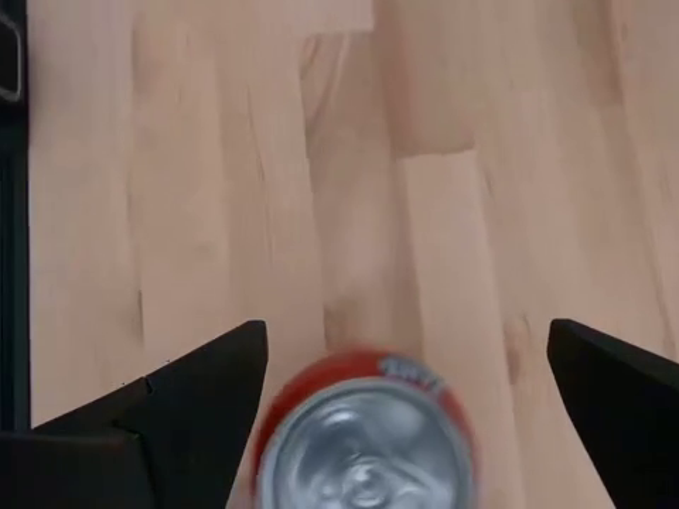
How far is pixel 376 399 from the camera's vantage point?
4.45 inches

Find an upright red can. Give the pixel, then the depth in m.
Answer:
[362,441], 0.110 m

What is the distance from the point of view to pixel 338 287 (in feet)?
0.79

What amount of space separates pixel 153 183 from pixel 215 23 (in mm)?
99

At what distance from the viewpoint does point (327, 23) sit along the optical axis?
0.870 feet

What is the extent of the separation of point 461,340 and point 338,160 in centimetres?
11.6

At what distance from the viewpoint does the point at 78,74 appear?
0.26 metres

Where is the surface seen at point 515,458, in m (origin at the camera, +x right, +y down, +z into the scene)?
(0.088, 0.102, 0.222)

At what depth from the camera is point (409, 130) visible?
0.25 m

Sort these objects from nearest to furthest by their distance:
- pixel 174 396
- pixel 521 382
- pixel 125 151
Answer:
pixel 174 396 → pixel 521 382 → pixel 125 151

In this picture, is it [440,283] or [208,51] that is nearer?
[440,283]

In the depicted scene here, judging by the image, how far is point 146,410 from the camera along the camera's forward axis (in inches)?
2.58

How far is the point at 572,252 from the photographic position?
0.784ft

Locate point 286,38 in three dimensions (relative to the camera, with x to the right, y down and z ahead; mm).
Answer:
(-30, -123, 264)

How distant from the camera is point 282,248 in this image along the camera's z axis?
0.800 ft

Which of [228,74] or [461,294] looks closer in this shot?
[461,294]

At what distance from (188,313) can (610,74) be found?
27.1cm

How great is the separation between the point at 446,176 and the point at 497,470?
0.15 m
